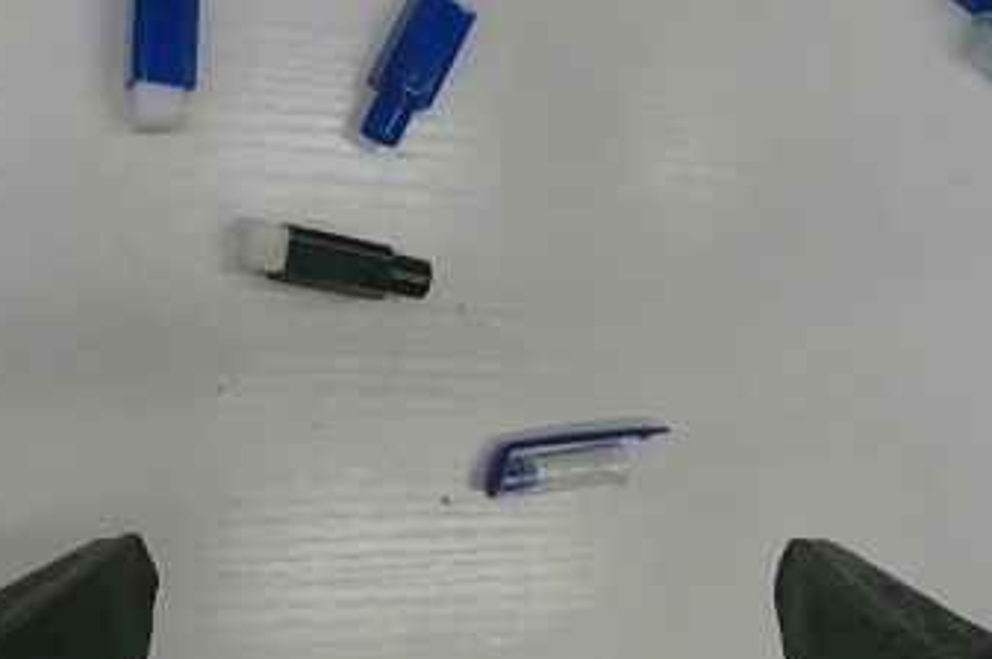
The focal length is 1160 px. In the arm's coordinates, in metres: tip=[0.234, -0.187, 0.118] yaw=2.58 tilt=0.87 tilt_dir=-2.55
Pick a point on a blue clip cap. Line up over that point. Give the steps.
Blue clip cap: at (431, 30)
Going straight down, the gripper lands at: (259, 460)
Error right in the picture: about 0.035 m
Error up in the picture: about 0.089 m
Picture right, in the arm's axes = (cos(yaw), sin(yaw)) = (cos(2.58), sin(2.58)) = (-0.846, 0.533)
Picture up, in the arm's axes = (-sin(yaw), cos(yaw)) = (-0.533, -0.846)
Move = error right * picture right + error up * picture up = 0.035 * (-0.846, 0.533) + 0.089 * (-0.533, -0.846) = (-0.077, -0.057) m
Target = tip + move = (0.234, -0.187) + (-0.077, -0.057) = (0.157, -0.244) m
Distance to move = sqrt((-0.077)^2 + (-0.057)^2) = 0.096 m
Lined up already (within 0.02 m)? 0.096 >= 0.02, so no
